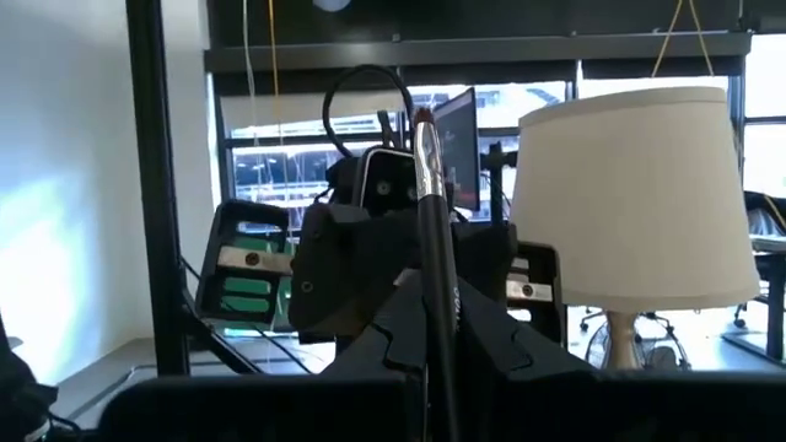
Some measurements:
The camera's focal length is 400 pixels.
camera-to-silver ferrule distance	11.2 cm
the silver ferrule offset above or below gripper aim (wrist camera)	up 3.8 cm
